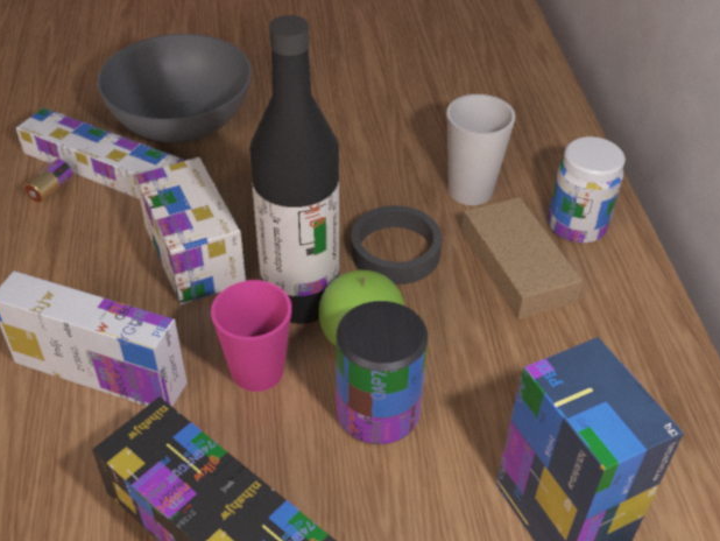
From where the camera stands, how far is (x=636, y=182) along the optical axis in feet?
3.771

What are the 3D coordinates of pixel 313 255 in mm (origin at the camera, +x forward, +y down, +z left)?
(818, -13, 41)

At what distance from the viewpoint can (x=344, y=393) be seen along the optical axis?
2.475 ft

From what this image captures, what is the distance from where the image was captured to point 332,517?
0.736 meters

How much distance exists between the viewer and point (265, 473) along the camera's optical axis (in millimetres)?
763

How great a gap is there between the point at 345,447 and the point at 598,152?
392 millimetres

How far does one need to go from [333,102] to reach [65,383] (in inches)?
19.67

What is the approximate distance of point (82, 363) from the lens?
0.796 metres

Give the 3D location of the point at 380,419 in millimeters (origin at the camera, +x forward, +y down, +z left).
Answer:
(754, 123, -17)

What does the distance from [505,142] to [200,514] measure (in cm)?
49.8

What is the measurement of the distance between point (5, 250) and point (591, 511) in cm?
64.4

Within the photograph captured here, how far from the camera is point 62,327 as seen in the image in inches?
30.16

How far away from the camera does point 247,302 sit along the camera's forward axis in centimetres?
81.3

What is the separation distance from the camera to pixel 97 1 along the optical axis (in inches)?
51.10

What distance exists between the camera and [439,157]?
1.062 m

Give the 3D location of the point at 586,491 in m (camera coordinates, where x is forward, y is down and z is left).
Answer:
(0.620, 0.150, -0.154)
